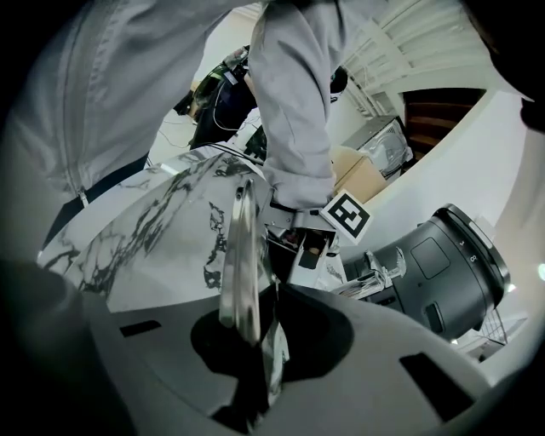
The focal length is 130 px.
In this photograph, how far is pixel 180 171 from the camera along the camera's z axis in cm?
14.0

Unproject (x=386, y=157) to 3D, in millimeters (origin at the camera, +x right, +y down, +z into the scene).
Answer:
(1478, -847, 1296)

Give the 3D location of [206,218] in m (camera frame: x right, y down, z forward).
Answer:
(-0.186, -0.006, 0.323)

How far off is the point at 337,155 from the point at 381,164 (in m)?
1.16

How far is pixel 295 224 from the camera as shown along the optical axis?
6.73 inches

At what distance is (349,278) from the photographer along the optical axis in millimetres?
581

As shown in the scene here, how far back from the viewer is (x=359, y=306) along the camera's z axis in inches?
2.28

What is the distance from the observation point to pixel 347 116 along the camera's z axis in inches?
100.75

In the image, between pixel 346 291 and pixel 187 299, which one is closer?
pixel 187 299

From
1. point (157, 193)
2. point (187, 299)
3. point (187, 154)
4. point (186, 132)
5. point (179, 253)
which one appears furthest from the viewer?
point (186, 132)

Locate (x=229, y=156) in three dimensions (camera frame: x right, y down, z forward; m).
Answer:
(-0.108, -0.152, 0.276)

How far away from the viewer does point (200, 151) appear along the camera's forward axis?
0.19 meters

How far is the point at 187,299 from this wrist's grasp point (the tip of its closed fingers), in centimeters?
20.1

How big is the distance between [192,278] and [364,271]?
0.71 metres

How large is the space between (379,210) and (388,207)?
65mm

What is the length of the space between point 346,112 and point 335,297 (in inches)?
164.30

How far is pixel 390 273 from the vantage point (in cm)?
18.5

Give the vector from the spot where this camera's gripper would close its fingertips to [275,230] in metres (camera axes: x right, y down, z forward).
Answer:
(0.007, -0.038, 0.084)

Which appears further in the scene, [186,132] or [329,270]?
[186,132]

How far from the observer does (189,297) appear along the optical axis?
0.20 m

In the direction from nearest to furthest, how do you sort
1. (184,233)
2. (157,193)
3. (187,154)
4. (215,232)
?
(157,193) < (187,154) < (184,233) < (215,232)

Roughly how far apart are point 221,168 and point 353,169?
2.232 ft

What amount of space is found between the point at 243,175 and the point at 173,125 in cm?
232.2

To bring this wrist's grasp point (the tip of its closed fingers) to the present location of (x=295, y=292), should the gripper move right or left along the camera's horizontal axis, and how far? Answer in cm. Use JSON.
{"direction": "right", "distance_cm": 2.2}

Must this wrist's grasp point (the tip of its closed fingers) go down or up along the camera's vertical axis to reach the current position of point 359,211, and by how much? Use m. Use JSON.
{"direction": "up", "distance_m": 0.066}

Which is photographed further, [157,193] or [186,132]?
[186,132]

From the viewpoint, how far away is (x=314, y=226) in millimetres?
158
